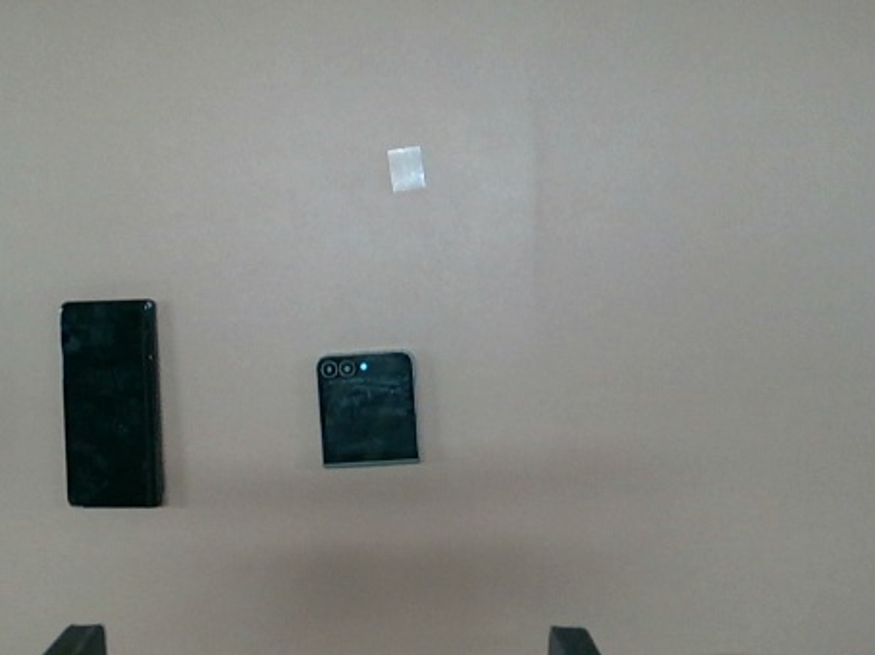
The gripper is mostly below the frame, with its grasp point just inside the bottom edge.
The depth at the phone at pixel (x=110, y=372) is 556 mm.
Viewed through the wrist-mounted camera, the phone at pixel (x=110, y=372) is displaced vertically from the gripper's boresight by 20 mm up.
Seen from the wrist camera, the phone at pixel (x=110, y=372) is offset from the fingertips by 188 mm left.
